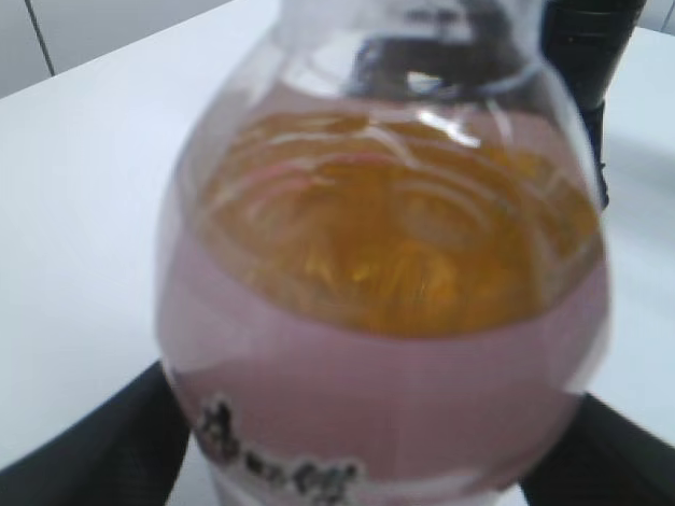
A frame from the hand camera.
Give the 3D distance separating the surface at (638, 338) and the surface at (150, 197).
27.4 cm
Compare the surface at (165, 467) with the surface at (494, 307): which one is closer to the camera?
The surface at (165, 467)
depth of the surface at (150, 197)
31.1 cm
